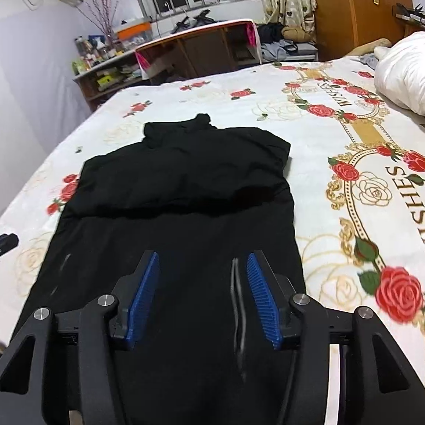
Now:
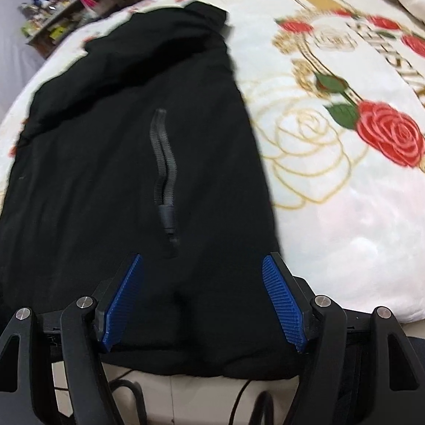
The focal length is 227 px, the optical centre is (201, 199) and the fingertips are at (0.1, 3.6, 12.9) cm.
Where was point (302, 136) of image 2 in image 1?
[337, 301]
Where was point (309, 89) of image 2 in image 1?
[349, 254]
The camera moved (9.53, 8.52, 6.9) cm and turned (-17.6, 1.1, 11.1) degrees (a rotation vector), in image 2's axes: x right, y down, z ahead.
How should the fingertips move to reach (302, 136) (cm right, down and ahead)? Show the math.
Same point in image 1: (337, 301)
Lens distortion: too large to triangulate
Depth: about 20.9 cm
Right of the camera: about 10.3 cm
Down from the camera: about -6.4 cm
From the fingertips = (right, down, depth) - fingertips = (10.3, -6.4, 20.9) - (0.1, 3.6, 12.9) = (10.2, -10.0, 8.0) cm
If I closed now, would that point be between the fingertips? no
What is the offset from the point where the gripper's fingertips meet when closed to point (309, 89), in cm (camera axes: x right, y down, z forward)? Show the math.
Same point in image 1: (349, 254)
Lens distortion: too large to triangulate
Depth: about 23.2 cm
Right of the camera: about 13.3 cm
Down from the camera: about -13.6 cm
From the fingertips = (right, down, depth) - fingertips = (13.3, -13.6, 23.2) - (0.1, 3.6, 12.9) = (13.2, -17.2, 10.3) cm
If I closed now, would that point be between the fingertips? no
